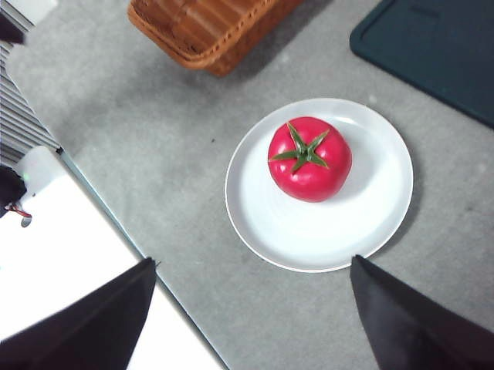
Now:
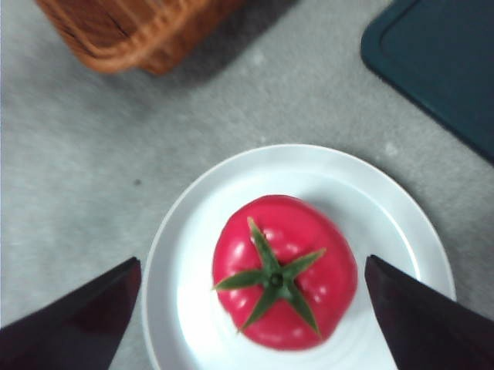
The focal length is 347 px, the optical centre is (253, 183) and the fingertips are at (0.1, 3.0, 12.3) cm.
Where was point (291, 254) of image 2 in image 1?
[312, 139]
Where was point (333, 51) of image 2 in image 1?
[333, 47]
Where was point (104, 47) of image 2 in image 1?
[196, 54]
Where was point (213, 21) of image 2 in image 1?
[255, 39]
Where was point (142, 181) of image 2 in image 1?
[216, 139]
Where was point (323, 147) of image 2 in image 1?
[330, 99]
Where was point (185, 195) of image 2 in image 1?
[247, 135]
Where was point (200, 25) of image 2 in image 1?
[248, 41]
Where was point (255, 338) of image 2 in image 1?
[293, 185]
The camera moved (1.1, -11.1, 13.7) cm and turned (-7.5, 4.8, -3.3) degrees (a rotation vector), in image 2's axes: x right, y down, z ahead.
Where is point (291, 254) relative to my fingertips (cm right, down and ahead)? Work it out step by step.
Same point in image 1: (312, 139)
Lens distortion: small
Without the rotation = (312, 139) rotated by (7.5, -4.8, 3.3) degrees = (287, 95)
Shift in y = 95 - 254 = -159 px
Pixels from centre = 95 - 183 = -88 px
Depth = (focal length * move down - pixels from centre * move ahead) / shift = (347 * (-11.1) - (-88) * 13.7) / (-159) = (-3851.7 - (-1205.6)) / (-159) = -2646.1 / (-159) = 16.6 cm
Right of the camera = (x - centre x) * depth / focal length = (291 - 253) * 16.6 / 347 = 1.8 cm
Down from the camera = (y - centre y) * depth / focal length = (254 - 183) * 16.6 / 347 = 3.4 cm
Offset = (right, down, depth) - fingertips = (1.8, 3.4, 16.6) - (0.1, 3.0, 12.3) = (1.7, 0.4, 4.3) cm
Between the fingers? no
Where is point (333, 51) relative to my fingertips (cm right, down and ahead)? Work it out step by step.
Same point in image 1: (333, 47)
Lens distortion: small
Without the rotation = (333, 47) rotated by (7.5, -4.8, 3.3) degrees = (316, -1)
Shift in y = -1 - 51 = -52 px
Pixels from centre = -1 - 183 = -184 px
Depth = (focal length * move down - pixels from centre * move ahead) / shift = (347 * (-11.1) - (-184) * 13.7) / (-52) = (-3851.7 - (-2520.8)) / (-52) = -1330.9 / (-52) = 25.6 cm
Right of the camera = (x - centre x) * depth / focal length = (333 - 253) * 25.6 / 347 = 5.9 cm
Down from the camera = (y - centre y) * depth / focal length = (51 - 183) * 25.6 / 347 = -9.7 cm
Offset = (right, down, depth) - fingertips = (5.9, -9.7, 25.6) - (0.1, 3.0, 12.3) = (5.8, -12.7, 13.3) cm
Between the fingers? no
